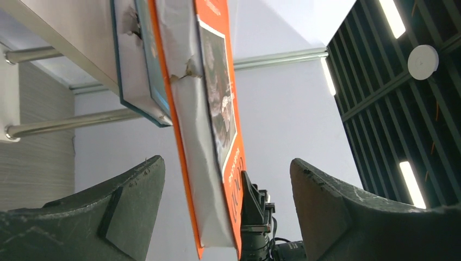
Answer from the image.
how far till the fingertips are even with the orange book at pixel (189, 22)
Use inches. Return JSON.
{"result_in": 3.5}
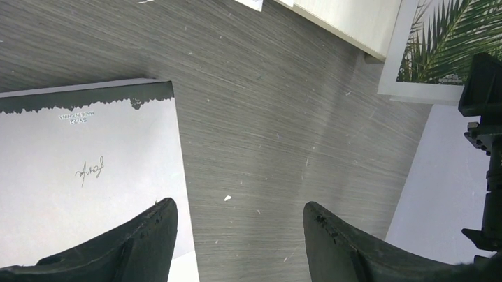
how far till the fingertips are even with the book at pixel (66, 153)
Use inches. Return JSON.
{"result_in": 3.3}
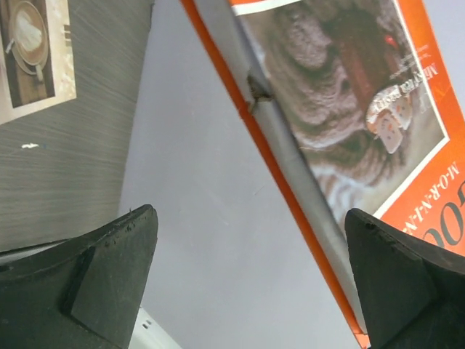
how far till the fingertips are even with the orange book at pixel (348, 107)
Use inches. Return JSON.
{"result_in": 2.9}
